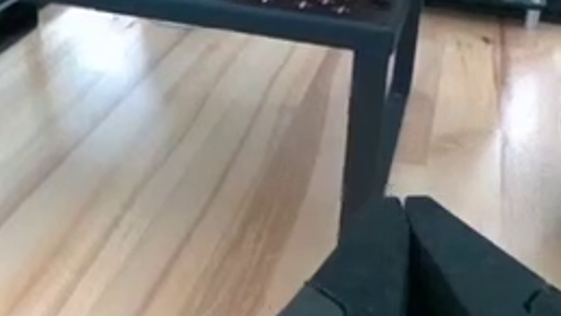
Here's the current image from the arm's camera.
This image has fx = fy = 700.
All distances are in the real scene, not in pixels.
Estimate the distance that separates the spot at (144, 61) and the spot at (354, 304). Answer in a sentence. From the spot at (144, 61) to the spot at (354, 304) it is 48.4 centimetres.
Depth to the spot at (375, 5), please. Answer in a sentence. Along the camera's viewing axis, the spot at (375, 5) is 29.1 centimetres out.
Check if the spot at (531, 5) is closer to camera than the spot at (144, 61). No.
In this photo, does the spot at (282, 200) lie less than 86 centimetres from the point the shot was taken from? Yes.
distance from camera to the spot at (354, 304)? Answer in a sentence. The estimated depth of the spot at (354, 304) from the camera is 7.1 centimetres.
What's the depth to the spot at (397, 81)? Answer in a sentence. The estimated depth of the spot at (397, 81) from the camera is 50.8 centimetres.
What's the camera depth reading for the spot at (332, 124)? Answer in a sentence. Along the camera's viewing axis, the spot at (332, 124) is 47.0 centimetres out.
